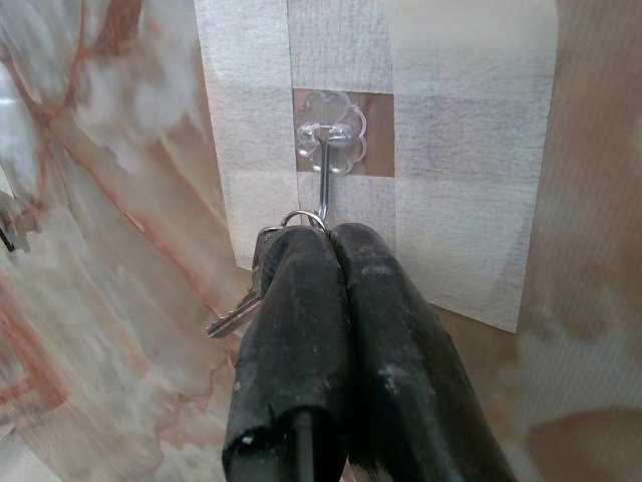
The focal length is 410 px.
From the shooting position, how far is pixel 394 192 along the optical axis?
0.345 feet

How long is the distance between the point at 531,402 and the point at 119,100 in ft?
0.572

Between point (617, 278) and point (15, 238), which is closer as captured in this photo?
point (617, 278)

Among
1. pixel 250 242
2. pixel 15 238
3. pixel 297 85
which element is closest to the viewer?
pixel 297 85

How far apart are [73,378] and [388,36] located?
1.505 ft

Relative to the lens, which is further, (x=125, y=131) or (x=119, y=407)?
(x=119, y=407)

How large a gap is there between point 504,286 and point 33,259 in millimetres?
338

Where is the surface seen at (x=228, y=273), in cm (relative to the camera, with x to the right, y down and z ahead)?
(-3.7, 1.6, 16.3)

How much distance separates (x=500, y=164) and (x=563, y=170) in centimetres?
1.2

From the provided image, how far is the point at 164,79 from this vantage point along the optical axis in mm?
137

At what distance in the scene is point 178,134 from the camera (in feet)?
0.473

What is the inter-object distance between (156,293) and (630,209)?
0.199 metres

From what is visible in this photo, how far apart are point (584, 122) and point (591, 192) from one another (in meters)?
0.014

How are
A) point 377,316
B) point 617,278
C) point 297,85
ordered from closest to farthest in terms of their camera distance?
point 377,316 → point 617,278 → point 297,85

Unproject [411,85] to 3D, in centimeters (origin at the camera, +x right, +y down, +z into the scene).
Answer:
(2.1, -3.4, 9.2)

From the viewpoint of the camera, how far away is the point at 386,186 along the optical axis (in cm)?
10.6

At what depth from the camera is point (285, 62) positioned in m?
0.107

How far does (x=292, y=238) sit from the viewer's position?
0.325 ft

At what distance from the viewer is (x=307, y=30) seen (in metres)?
0.100

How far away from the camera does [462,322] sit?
11.1cm

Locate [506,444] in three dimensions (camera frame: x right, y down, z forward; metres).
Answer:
(0.056, 0.063, 0.119)

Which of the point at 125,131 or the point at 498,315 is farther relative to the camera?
the point at 125,131

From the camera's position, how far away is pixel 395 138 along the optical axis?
0.099 metres
